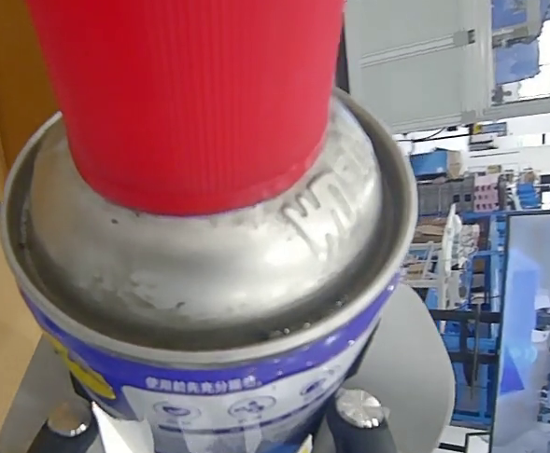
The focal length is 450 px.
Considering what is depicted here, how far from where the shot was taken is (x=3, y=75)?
363 millimetres

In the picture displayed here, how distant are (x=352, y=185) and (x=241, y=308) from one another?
0.073 feet

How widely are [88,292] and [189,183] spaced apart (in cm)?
2.0

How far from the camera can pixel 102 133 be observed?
5.2 cm

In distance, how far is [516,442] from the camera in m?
2.54

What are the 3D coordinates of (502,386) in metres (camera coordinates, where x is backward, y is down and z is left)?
(-2.492, 0.863, -1.216)

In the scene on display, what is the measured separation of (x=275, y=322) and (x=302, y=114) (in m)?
0.03

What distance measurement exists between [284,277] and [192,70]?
25 millimetres

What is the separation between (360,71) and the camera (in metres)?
3.39

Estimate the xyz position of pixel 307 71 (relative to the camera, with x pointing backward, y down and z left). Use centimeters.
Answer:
(-5.4, -1.7, -0.3)

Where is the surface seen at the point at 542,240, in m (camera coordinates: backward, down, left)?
(-2.256, 0.071, -1.208)

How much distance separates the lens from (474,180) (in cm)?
650.7

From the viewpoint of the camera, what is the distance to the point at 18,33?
34.8 cm

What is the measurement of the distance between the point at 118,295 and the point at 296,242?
0.02m

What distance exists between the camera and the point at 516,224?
227.2 centimetres

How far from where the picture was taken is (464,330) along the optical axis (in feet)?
8.88

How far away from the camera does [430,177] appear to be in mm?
6705
